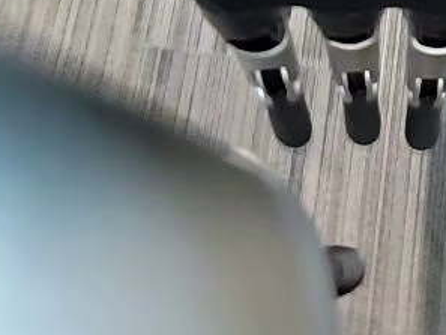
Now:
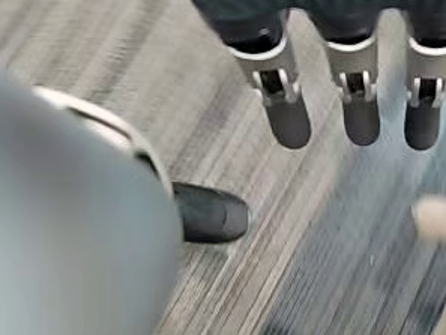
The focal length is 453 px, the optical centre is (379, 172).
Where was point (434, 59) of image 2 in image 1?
on the gripper
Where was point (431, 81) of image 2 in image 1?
on the gripper
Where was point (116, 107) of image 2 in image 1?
hidden
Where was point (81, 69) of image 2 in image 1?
hidden
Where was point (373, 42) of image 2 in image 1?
on the gripper
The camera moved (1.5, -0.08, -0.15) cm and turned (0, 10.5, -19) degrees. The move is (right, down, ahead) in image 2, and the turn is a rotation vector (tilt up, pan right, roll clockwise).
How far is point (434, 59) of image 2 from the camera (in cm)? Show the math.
In image 1: it moves with the camera, so can't triangulate
Estimated depth ≈ 14.6 cm
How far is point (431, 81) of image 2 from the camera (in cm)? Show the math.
In image 1: it moves with the camera, so can't triangulate
Estimated depth ≈ 15.7 cm
